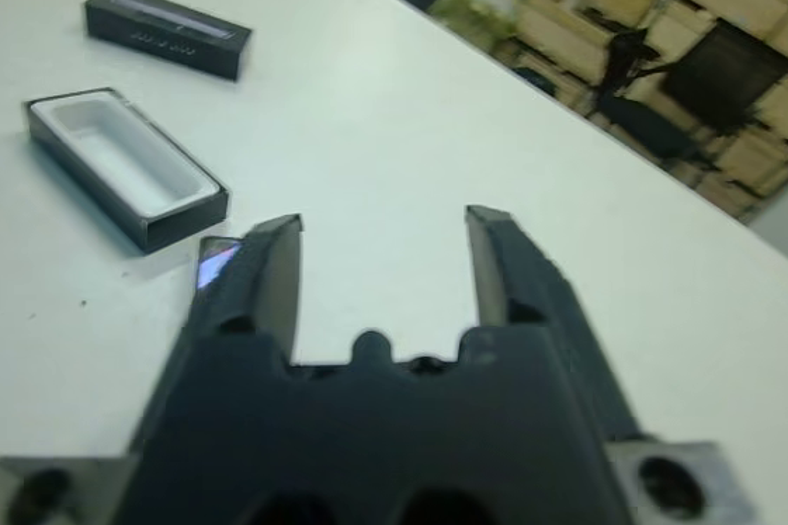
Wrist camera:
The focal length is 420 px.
<question>check: width of the box seen at (132, 169) < 4 cm? Write 1 for yes and 0 for no.</question>
<answer>0</answer>
